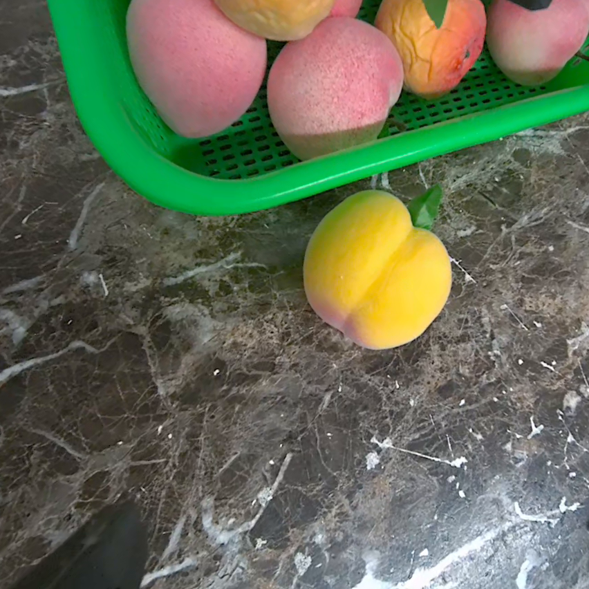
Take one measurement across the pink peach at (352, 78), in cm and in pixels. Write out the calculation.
Physical span ≈ 7.8 cm
Edge pixels: (268, 102), (401, 65)
Span in pixels = √((401 − 268)² + (102 − 65)²) = 138 px
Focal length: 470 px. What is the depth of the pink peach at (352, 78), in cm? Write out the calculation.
Distance = focal length × physical span / span in pixels = 470 × 7.8 / 138 = 26.6 cm
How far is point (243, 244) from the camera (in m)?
0.295
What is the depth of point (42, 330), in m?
0.256
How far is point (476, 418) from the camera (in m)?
0.303
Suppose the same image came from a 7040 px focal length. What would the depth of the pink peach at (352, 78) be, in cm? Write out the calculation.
Distance = focal length × physical span / span in pixels = 7040 × 7.8 / 138 = 397.9 cm
